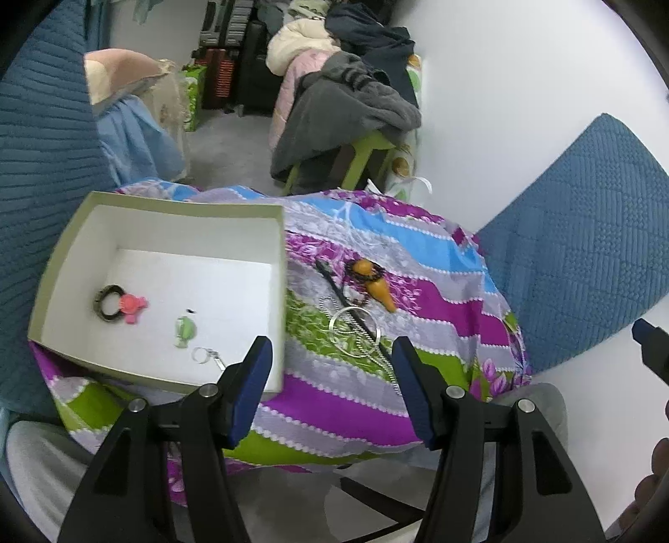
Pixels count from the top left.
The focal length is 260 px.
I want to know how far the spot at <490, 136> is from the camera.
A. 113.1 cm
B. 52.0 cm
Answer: B
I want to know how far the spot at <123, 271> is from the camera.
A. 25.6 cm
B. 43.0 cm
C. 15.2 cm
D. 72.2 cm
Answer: A
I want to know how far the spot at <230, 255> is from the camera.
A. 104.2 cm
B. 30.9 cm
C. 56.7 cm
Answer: B
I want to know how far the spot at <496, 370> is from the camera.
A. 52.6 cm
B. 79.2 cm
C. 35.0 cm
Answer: C
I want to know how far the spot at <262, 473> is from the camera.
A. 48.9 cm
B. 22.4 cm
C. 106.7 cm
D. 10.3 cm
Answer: A
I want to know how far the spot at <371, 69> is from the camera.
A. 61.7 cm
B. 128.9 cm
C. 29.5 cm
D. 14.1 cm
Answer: A
